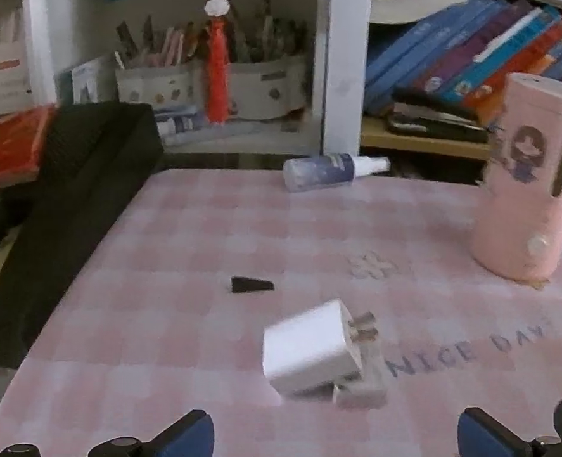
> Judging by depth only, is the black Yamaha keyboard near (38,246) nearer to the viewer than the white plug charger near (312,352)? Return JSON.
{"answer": false}
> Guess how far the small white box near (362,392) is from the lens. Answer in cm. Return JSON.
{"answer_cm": 25.6}
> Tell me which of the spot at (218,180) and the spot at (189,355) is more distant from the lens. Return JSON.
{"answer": "spot at (218,180)"}
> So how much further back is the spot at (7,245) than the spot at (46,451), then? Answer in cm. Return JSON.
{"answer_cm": 15.3}
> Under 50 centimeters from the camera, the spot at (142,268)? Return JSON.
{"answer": true}
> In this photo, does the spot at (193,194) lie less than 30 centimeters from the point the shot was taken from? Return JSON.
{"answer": false}
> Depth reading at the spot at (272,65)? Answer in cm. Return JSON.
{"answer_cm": 65.4}
